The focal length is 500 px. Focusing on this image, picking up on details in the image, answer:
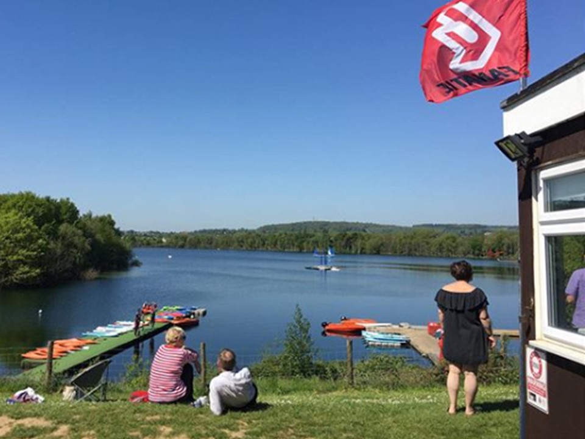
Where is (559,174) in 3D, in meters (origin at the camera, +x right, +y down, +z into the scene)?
(2.05, -0.35, 3.84)

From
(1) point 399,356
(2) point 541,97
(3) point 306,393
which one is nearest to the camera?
(2) point 541,97

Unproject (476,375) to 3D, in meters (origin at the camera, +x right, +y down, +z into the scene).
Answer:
(1.93, 1.64, 5.24)

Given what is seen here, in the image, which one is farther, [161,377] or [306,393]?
[306,393]

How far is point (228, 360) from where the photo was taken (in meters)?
5.77

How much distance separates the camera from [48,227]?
2375 inches

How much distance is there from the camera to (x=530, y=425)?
4.17 metres

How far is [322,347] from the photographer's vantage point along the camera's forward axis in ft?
86.6

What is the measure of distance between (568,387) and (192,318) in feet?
106

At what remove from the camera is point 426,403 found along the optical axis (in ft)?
21.2

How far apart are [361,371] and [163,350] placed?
24.2 ft

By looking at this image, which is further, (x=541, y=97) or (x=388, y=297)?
(x=388, y=297)

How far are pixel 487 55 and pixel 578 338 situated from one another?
2.92 m

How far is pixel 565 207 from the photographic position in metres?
3.81

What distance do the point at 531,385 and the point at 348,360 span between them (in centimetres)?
654

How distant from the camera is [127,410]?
540 cm

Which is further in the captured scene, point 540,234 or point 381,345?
point 381,345

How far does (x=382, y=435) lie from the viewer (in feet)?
15.7

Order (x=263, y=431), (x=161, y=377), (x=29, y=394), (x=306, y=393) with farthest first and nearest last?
(x=306, y=393) → (x=29, y=394) → (x=161, y=377) → (x=263, y=431)

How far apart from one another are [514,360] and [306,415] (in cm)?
803

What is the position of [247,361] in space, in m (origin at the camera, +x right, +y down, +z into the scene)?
(-1.84, 5.84, 20.44)

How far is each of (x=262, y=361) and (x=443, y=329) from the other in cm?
980

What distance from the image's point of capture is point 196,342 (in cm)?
2672
